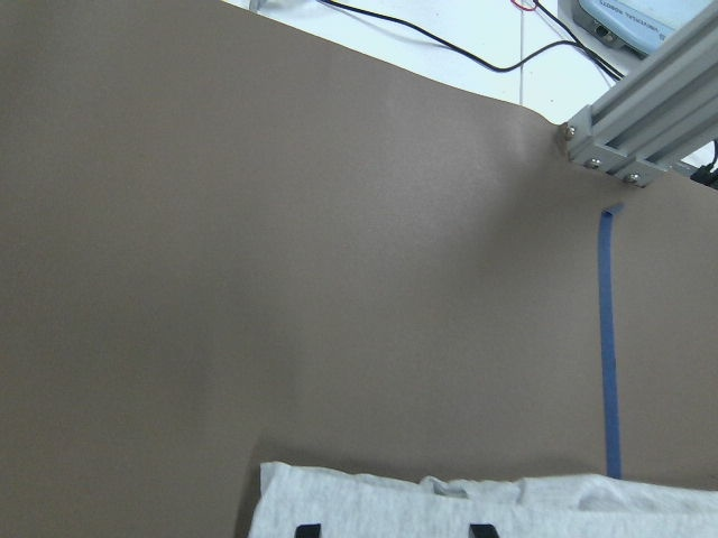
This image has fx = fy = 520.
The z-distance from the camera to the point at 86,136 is 241 millimeters.
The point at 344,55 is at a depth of 310 millimeters.
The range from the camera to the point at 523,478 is 254 millimeters.
